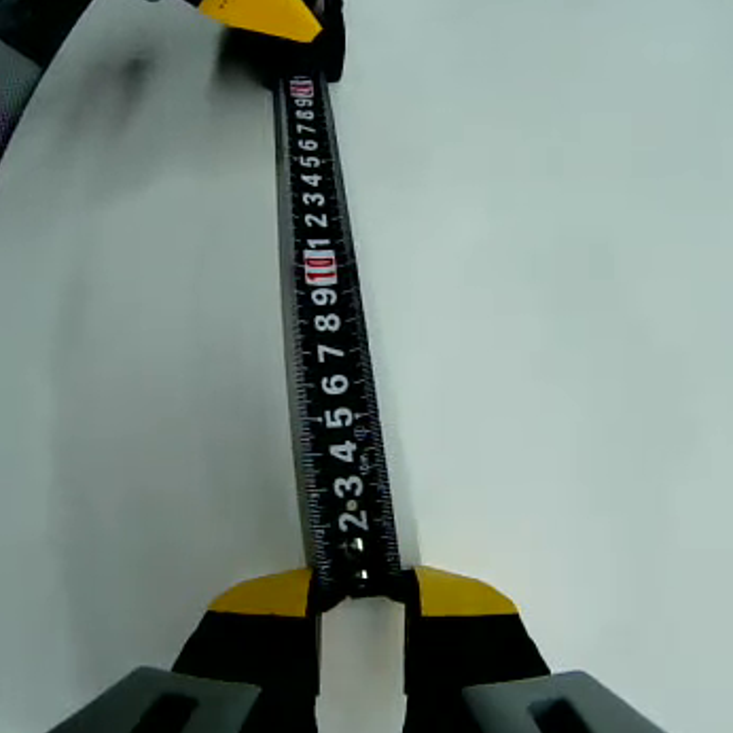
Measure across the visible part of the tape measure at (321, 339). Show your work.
True size ≈ 2.1 cm
Edges: (292, 344), (365, 334)
Apparent size = √((365 − 292)² + (344 − 334)²) = 74 px
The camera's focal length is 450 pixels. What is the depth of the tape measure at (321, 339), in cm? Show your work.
Depth = focal length × true size / apparent size = 450 × 2.1 / 74 = 12.8 cm
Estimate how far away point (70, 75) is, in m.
0.21
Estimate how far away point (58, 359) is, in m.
0.15
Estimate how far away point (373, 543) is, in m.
0.11
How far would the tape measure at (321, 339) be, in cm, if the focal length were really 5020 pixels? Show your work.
Depth = focal length × true size / apparent size = 5020 × 2.1 / 74 = 142.5 cm
